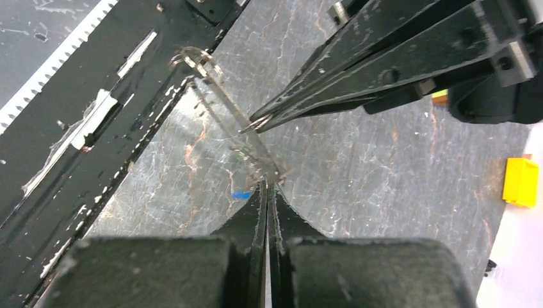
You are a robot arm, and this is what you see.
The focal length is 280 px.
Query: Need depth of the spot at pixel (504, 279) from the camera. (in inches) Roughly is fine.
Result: From the viewpoint of this photo, the spot at pixel (504, 279) is 23 inches away.
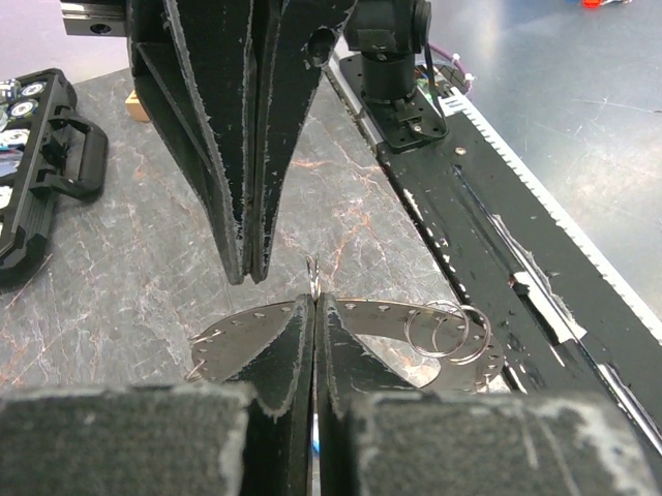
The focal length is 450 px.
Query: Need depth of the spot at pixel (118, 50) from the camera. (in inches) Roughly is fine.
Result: From the viewpoint of this photo, the spot at pixel (118, 50) is 27 inches away.
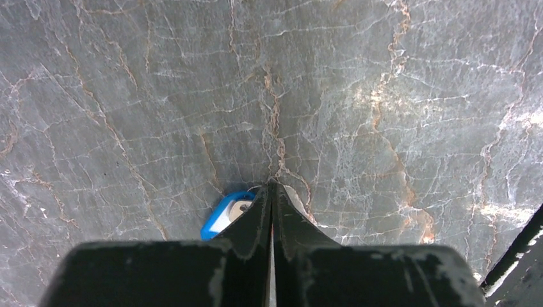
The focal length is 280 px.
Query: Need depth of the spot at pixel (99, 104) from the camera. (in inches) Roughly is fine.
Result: From the viewpoint of this photo, the spot at pixel (99, 104) is 5 inches away.
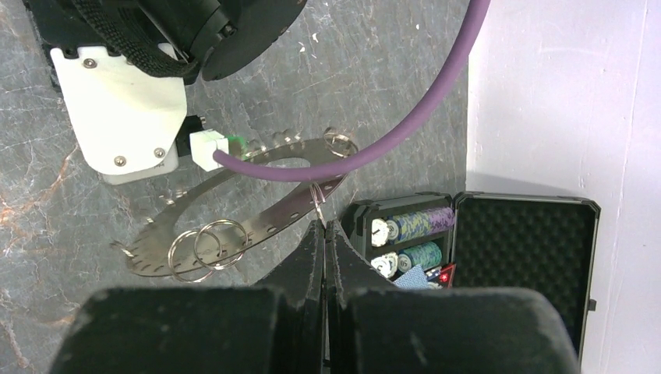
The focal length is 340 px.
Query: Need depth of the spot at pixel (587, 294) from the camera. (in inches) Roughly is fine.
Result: From the viewpoint of this photo, the spot at pixel (587, 294) is 20 inches away.
